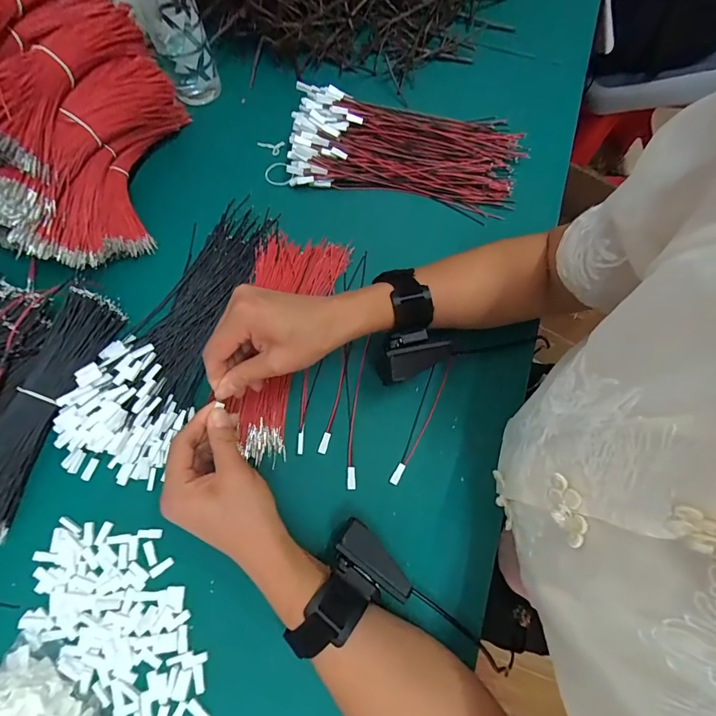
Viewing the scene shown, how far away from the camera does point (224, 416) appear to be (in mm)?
331

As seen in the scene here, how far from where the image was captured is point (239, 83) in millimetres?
527

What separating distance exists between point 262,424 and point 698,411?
32.0 cm

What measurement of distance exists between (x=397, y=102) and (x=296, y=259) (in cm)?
28.3

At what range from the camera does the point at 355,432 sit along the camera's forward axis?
388 millimetres

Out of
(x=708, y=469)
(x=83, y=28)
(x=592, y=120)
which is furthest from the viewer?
(x=592, y=120)

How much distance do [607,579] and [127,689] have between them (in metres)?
0.359

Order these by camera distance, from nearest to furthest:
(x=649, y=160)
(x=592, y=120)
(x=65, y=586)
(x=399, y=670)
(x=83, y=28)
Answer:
1. (x=649, y=160)
2. (x=399, y=670)
3. (x=65, y=586)
4. (x=83, y=28)
5. (x=592, y=120)

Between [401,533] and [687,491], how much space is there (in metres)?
0.228

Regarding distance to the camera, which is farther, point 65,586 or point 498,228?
point 498,228

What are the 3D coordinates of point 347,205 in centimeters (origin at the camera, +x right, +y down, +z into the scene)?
(-1.4, -20.2, 53.8)

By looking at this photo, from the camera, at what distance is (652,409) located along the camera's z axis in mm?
221

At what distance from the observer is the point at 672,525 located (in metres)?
0.192

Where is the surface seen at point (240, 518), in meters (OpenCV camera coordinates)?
(-0.086, 0.117, 0.300)

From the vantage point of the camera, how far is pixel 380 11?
0.536m

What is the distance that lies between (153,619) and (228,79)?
0.602 metres

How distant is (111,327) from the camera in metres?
0.409

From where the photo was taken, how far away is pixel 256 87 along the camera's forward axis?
54.2 centimetres

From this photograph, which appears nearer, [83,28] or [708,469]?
[708,469]

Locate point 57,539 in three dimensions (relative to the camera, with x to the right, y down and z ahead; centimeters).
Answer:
(-26.0, 15.7, 35.6)

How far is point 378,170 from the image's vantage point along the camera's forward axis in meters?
0.477

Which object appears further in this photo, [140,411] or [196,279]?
[196,279]

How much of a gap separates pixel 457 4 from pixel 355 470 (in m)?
0.634
